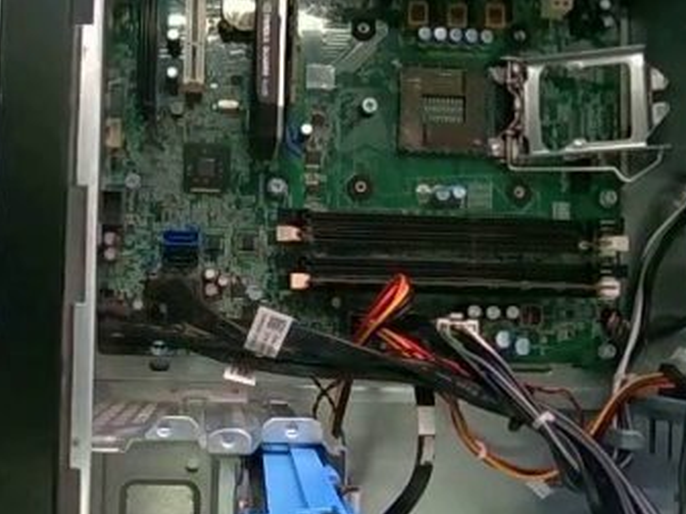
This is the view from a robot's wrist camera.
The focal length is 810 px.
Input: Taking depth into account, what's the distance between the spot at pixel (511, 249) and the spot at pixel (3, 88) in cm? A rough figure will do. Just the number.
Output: 25
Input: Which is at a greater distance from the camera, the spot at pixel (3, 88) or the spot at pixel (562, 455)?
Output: spot at pixel (562, 455)
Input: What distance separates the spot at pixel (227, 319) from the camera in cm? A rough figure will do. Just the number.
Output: 31
